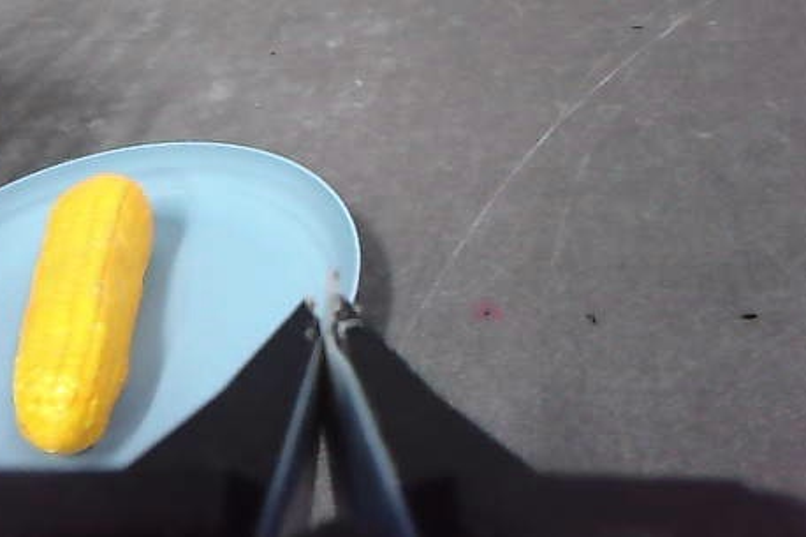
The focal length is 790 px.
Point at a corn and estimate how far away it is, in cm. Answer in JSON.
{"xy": [83, 307], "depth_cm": 27.4}
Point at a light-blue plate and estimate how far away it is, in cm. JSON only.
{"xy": [254, 233], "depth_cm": 35.2}
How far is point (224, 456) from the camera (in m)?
0.08
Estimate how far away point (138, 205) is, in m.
0.34
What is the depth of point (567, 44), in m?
0.47
